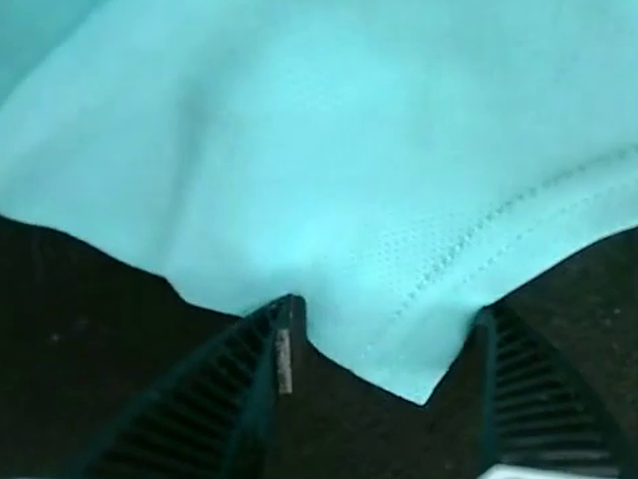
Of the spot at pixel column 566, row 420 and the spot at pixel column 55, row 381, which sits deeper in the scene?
The spot at pixel column 55, row 381
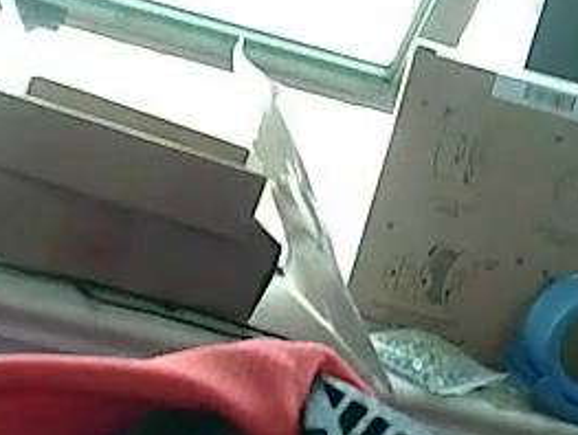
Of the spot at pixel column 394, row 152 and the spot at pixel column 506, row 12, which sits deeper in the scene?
The spot at pixel column 506, row 12
